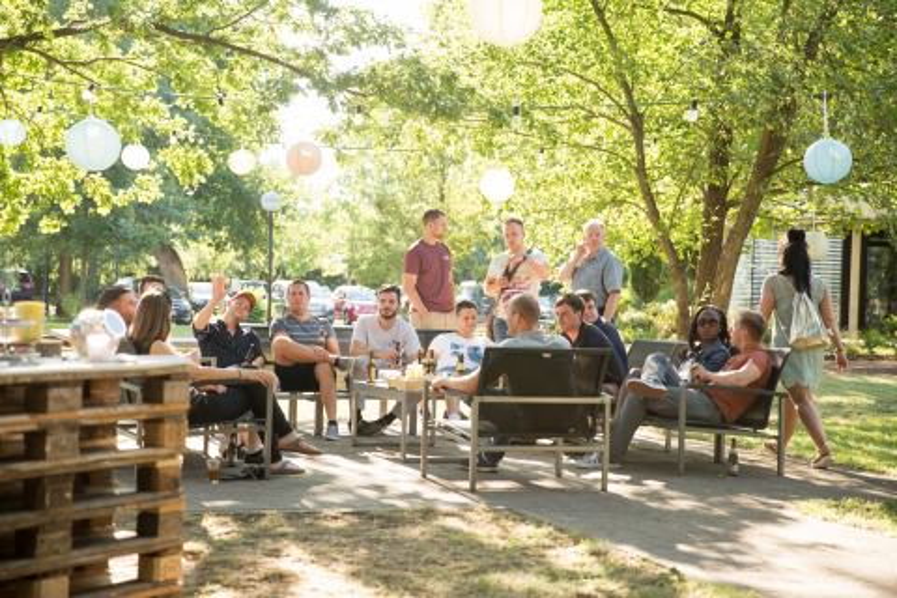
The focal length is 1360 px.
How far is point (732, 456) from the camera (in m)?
9.406
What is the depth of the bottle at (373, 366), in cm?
1019.5
